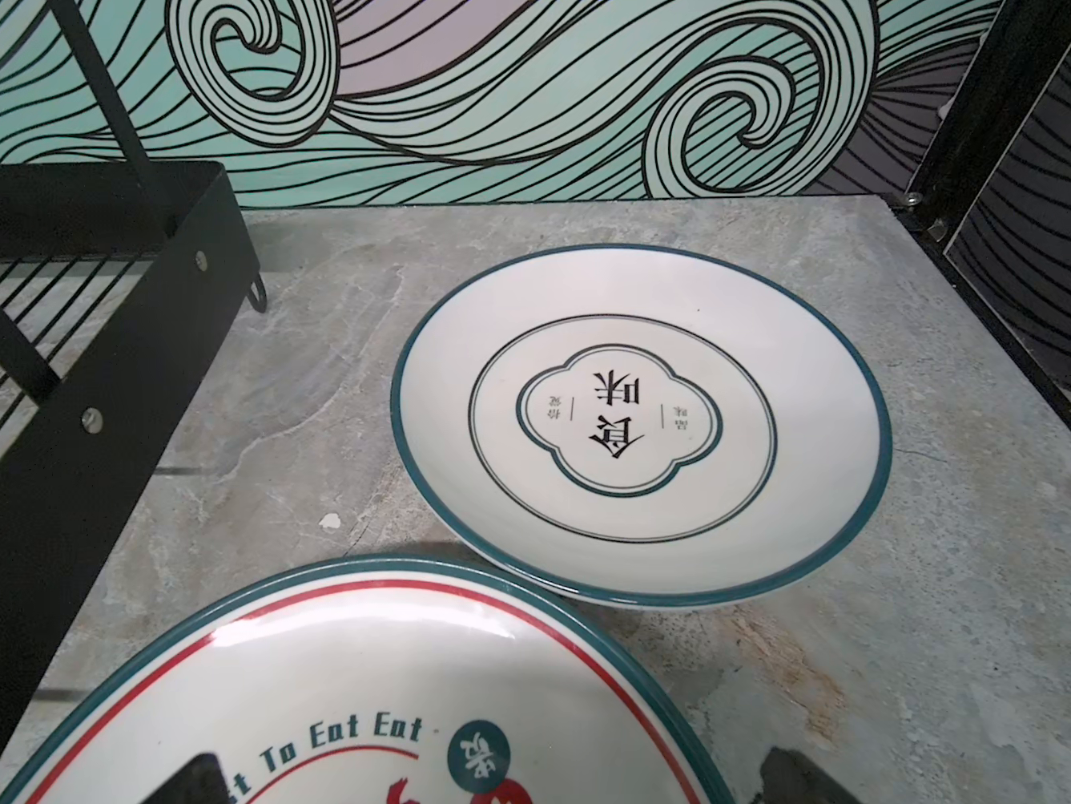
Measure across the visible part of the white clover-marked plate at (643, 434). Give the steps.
True size ≈ 19.3 cm
Edge pixels: (393, 426), (888, 426)
Size in the image = 888 - 393 = 495 px
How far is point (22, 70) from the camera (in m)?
0.376
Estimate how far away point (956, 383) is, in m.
0.264
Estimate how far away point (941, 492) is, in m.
0.222
